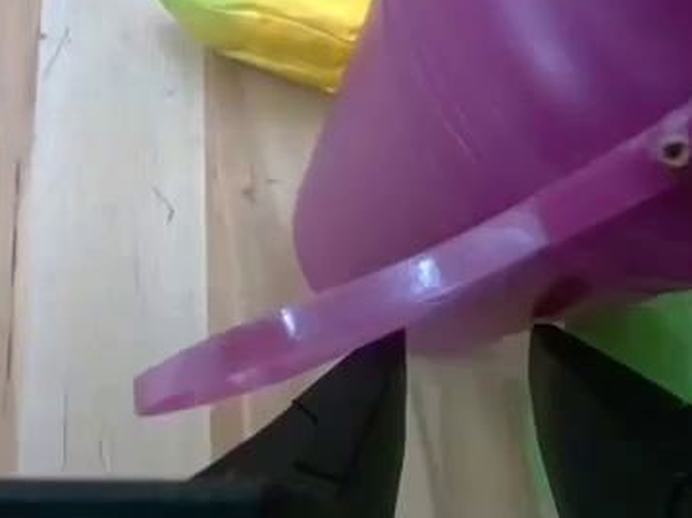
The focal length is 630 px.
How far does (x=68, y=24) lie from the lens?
0.601 feet

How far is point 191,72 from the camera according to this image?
187 millimetres

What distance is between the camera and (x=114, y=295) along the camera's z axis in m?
0.17

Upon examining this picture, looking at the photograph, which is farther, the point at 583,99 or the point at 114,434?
the point at 114,434

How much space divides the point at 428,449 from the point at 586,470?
10.0cm

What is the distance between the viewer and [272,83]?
0.19 metres

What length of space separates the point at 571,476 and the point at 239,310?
0.11m

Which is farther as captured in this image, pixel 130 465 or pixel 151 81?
pixel 151 81

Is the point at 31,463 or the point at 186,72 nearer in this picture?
the point at 31,463

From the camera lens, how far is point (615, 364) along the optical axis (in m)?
0.09

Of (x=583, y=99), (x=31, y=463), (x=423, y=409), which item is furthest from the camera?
(x=423, y=409)

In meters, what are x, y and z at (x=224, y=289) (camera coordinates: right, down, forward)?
(-0.032, 0.008, 0.175)

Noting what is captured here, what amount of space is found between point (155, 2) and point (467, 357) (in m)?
0.14

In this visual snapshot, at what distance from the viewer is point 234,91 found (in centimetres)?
18.9

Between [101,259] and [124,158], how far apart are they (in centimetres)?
2.9

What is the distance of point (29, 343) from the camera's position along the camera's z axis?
0.535 ft

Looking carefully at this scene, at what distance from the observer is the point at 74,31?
0.18 metres

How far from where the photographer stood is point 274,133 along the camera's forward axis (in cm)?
18.8

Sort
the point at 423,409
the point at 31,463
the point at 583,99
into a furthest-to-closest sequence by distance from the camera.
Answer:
the point at 423,409, the point at 31,463, the point at 583,99

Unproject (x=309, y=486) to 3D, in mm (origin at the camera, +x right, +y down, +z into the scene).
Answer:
(-3, 20, 57)

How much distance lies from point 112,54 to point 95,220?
49 mm

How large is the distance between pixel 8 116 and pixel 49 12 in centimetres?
3.3

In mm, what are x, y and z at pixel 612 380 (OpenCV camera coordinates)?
(35, 16, 79)
